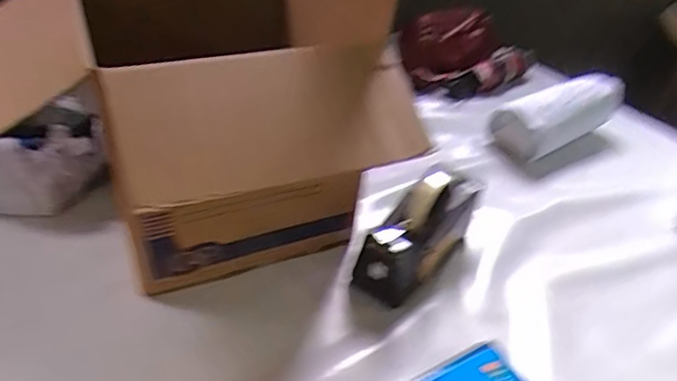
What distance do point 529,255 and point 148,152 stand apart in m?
0.51

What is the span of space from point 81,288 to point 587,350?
569 millimetres

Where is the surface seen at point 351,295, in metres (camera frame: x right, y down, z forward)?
(0.016, 0.128, 0.654)

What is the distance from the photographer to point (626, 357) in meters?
0.62

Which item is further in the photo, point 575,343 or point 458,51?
point 458,51

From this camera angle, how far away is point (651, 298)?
692 millimetres

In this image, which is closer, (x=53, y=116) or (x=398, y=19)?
(x=53, y=116)

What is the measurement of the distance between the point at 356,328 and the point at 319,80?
0.28m

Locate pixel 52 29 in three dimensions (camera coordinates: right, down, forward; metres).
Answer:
(-0.330, -0.186, 0.619)

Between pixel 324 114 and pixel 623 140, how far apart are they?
0.55 m

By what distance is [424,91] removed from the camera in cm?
106.6

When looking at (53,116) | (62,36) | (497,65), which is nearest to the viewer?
(62,36)

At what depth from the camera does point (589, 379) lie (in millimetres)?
595

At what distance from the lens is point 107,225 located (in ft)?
2.30

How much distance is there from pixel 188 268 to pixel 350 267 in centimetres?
19.7

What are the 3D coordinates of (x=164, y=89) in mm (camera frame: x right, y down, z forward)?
(-166, -96, 513)

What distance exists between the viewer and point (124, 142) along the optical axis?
603mm

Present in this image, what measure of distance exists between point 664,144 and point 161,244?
0.78 meters

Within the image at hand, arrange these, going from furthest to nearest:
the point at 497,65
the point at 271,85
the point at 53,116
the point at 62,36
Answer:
the point at 497,65 > the point at 53,116 > the point at 62,36 > the point at 271,85

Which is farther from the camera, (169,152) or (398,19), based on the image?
(398,19)

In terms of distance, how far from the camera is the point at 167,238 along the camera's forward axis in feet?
1.92

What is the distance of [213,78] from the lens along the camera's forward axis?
509mm

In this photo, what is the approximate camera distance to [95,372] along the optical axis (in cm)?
57.5
